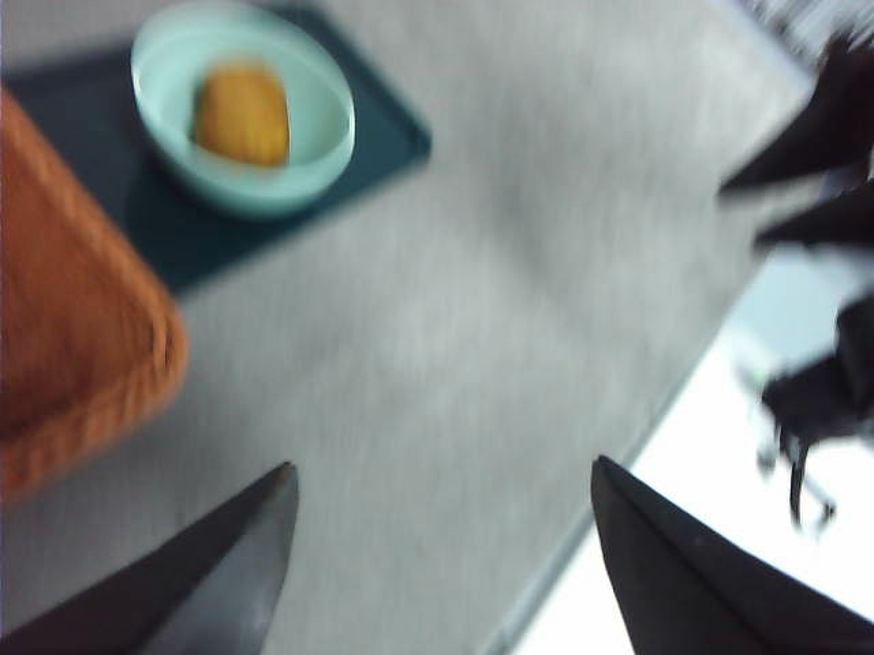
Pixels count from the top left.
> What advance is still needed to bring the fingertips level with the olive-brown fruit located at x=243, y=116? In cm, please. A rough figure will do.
approx. 27 cm
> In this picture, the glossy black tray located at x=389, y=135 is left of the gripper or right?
left
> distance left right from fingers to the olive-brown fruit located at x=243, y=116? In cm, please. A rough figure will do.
12 cm left
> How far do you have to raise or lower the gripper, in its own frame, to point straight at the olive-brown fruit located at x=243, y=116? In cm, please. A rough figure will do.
6 cm up
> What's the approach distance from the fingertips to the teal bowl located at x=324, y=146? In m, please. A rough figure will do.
approx. 0.30 m
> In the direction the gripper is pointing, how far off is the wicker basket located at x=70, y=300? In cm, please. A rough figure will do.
approx. 17 cm
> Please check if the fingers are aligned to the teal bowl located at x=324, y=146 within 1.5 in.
no
